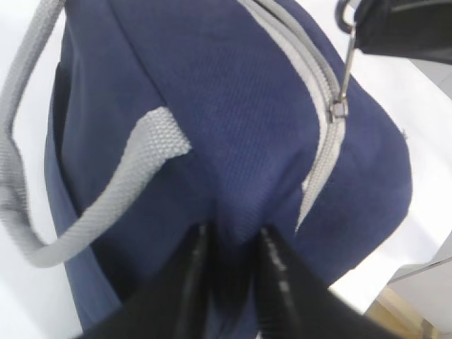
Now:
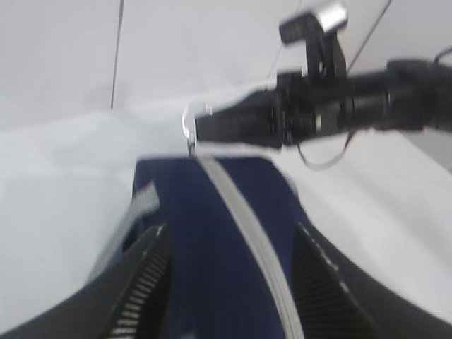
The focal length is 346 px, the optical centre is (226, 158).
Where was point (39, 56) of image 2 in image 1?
out of view
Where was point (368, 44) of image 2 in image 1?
out of view
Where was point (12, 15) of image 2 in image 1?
out of view
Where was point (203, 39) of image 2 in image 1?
out of view
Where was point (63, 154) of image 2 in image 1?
out of view
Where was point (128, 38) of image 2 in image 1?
out of view
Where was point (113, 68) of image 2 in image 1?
out of view
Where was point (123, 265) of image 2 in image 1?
on the gripper
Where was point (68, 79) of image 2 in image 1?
out of view
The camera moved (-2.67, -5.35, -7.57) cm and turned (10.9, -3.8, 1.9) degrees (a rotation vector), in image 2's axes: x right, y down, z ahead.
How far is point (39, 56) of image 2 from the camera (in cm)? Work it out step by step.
Match in image 1: out of view, so can't triangulate
Depth ≈ 46.7 cm
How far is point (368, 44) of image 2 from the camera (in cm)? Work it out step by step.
Match in image 1: out of view, so can't triangulate
Depth ≈ 106.7 cm
